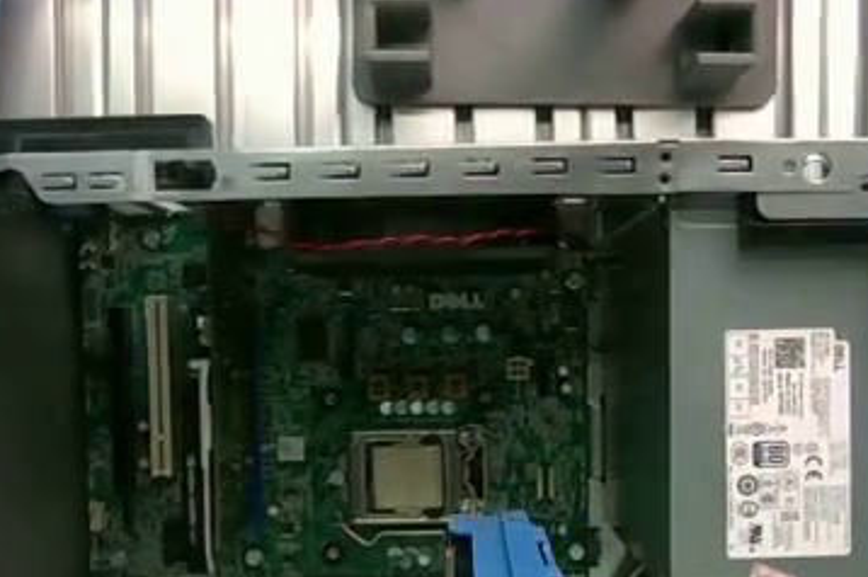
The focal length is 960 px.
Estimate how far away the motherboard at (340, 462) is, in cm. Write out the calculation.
Actual size ~ 24.4 cm
Edge pixels: (88, 467), (589, 458)
Size in the image = sqrt((589 - 88)**2 + (467 - 458)**2) = 501 px
Distance from the camera = focal length * actual size / size in the image = 960 * 24.4 / 501 = 46.8 cm
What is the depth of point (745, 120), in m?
0.47
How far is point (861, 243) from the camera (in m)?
0.32
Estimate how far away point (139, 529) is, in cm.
46.6
